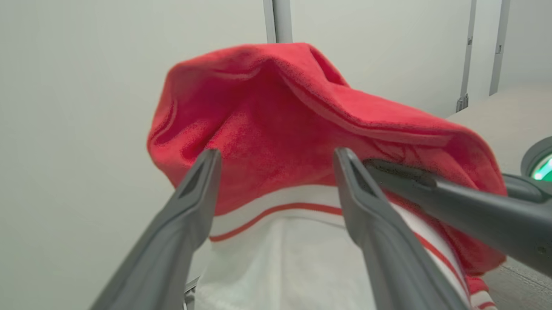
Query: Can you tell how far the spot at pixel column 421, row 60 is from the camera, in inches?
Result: approx. 43.3 inches
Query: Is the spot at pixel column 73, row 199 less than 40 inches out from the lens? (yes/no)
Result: yes
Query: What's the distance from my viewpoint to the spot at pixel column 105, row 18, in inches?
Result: approx. 19.5 inches
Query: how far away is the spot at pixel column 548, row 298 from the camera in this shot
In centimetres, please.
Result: approx. 33.3 centimetres
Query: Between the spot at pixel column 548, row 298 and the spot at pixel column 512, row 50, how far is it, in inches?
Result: approx. 50.3 inches
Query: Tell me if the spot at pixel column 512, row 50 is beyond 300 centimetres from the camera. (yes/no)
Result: no
